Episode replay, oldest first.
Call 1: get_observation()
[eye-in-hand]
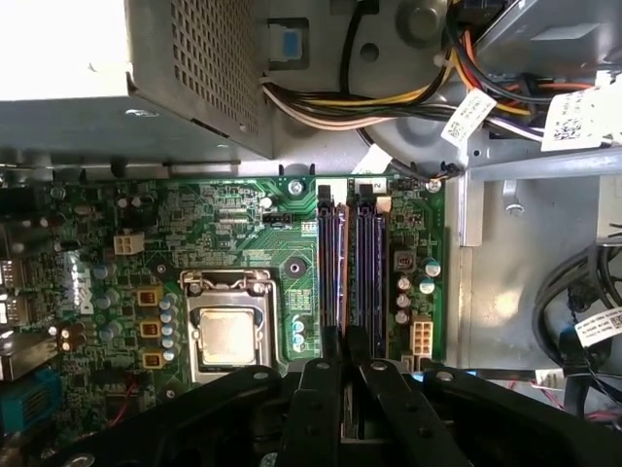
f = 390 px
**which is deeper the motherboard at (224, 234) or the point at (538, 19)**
The motherboard at (224, 234), by depth.

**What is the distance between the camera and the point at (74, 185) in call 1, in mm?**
Roughly 211 millimetres.

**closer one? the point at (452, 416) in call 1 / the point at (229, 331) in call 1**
The point at (452, 416) in call 1, it seems.

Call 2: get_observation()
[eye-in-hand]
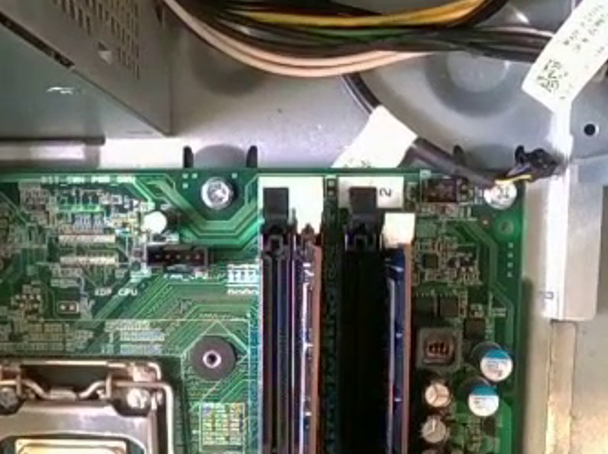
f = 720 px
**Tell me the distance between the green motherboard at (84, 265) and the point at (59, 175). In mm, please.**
Looks like 24 millimetres.

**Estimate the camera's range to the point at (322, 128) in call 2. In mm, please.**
About 197 millimetres.

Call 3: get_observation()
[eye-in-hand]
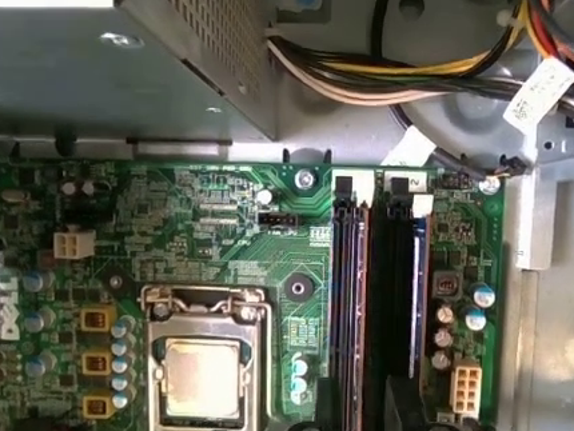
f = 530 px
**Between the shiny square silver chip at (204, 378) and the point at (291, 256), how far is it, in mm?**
~61 millimetres

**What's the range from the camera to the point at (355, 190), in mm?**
That's 192 millimetres.

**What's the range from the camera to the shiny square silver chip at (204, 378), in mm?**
The shiny square silver chip at (204, 378) sits about 212 millimetres away.

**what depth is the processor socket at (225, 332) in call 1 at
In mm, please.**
Close to 212 millimetres.

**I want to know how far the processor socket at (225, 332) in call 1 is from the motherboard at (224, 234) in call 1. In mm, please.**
Approximately 54 millimetres.

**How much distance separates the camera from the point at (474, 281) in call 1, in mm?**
223 millimetres.

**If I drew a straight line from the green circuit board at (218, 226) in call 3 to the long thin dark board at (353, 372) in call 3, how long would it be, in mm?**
That's roughly 79 millimetres.

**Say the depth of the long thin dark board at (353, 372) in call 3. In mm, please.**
193 millimetres, roughly.

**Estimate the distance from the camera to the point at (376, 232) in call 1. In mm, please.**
Its depth is about 196 millimetres.

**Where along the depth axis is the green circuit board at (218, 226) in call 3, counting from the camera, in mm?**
It's about 215 millimetres away.

